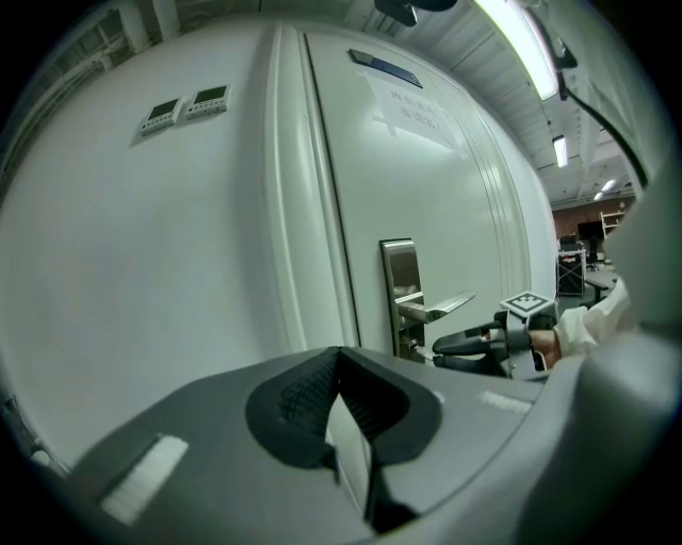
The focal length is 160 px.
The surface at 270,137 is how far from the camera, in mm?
around 185 millimeters
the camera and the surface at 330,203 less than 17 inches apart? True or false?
true
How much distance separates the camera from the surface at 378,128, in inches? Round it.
around 11 inches
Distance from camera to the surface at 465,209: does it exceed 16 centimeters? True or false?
true
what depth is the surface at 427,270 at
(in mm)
around 293 millimeters
